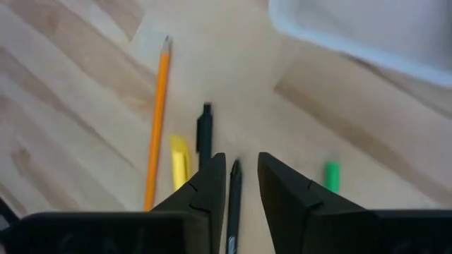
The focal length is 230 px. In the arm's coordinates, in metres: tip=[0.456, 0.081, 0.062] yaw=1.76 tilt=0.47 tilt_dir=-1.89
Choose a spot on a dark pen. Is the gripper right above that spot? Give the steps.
Dark pen: pixel (233, 204)
Going straight down, the gripper lands at: (275, 139)
Gap right in the picture ≈ -0.030 m
Gap up in the picture ≈ -0.053 m
Picture right, in the arm's axes = (cos(yaw), sin(yaw)) = (cos(1.76), sin(1.76)) = (-0.188, 0.982)
Picture up, in the arm's axes = (-sin(yaw), cos(yaw)) = (-0.982, -0.188)
Move = gap right · picture right + gap up · picture up = -0.030 · (-0.188, 0.982) + (-0.053) · (-0.982, -0.188) = (0.058, -0.019) m
Target = tip + move = (0.456, 0.081) + (0.058, -0.019) = (0.514, 0.062) m
Length of the move = √(0.058² + (-0.019)²) = 0.061 m
Lined up (within 0.02 m)? 0.061 ≥ 0.02, so no
